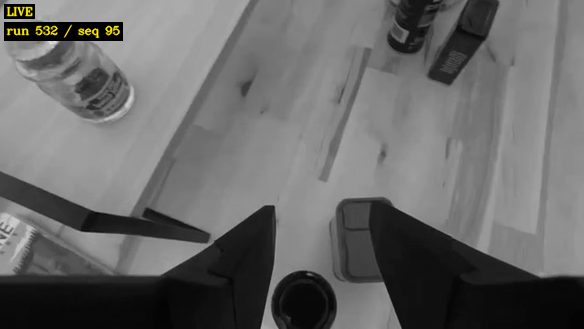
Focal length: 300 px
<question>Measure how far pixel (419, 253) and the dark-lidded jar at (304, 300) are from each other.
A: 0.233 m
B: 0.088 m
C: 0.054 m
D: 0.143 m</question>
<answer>D</answer>
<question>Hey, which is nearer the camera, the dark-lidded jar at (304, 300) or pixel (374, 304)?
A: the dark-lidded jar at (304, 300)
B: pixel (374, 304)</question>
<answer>A</answer>
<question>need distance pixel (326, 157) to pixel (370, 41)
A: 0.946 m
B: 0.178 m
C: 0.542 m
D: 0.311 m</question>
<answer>B</answer>
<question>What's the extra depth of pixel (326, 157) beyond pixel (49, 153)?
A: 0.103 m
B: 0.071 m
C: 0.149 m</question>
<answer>C</answer>
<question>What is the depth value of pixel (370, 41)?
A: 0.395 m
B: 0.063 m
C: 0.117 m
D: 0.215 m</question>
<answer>A</answer>
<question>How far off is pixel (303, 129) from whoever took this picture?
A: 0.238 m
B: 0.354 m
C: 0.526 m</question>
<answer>B</answer>
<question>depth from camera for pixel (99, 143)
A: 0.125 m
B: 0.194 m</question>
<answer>B</answer>
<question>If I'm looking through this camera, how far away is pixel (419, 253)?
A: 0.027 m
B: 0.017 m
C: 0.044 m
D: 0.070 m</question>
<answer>D</answer>
